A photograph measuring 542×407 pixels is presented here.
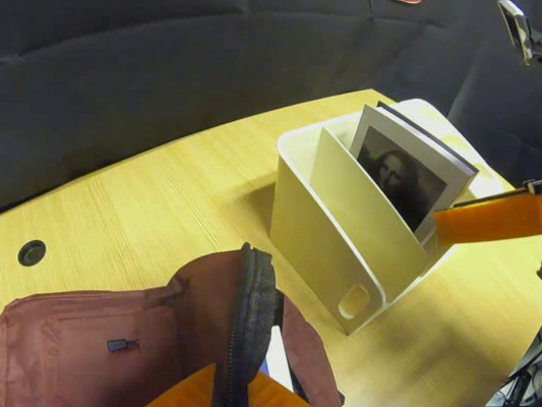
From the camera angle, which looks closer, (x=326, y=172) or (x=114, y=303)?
(x=114, y=303)

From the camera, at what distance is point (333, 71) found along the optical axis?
70.0 cm

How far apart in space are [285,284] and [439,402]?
12.90 inches

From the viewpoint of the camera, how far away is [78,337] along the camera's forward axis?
286mm

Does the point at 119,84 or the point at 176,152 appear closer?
the point at 119,84

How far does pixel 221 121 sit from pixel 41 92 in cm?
39.1

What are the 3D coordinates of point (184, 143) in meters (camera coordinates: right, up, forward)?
(-0.178, 0.146, 0.661)

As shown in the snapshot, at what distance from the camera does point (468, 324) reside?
0.449 m

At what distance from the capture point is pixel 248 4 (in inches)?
16.75

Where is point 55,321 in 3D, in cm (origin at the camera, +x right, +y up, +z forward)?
(-24.3, -14.7, 28.6)

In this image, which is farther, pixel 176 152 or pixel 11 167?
pixel 176 152

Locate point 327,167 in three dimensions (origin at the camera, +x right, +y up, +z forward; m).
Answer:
(0.080, 0.058, 0.450)

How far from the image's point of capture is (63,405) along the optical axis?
22.2cm

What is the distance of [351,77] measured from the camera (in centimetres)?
75.7

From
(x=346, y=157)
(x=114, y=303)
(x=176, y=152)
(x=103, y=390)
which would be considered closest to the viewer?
(x=103, y=390)

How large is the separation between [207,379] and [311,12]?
625 millimetres

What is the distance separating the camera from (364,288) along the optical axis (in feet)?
1.127

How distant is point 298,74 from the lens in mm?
659

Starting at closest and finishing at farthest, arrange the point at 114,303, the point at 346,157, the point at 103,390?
the point at 103,390
the point at 114,303
the point at 346,157

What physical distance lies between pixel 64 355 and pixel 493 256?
0.762 meters

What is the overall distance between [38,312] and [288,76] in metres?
0.651

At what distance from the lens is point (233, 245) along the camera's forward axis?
50.1cm

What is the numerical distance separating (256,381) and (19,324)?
32.6 cm
